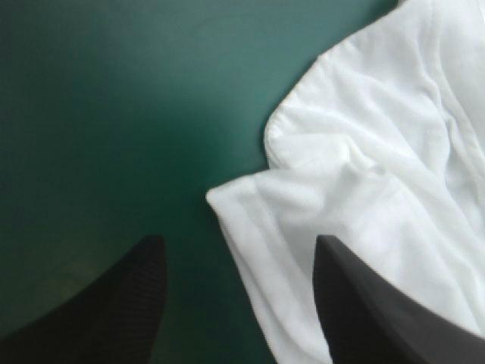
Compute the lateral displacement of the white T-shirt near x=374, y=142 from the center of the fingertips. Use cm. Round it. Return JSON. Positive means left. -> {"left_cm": -5}
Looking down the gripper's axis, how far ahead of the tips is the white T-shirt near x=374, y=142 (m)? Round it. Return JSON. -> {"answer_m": 0.04}
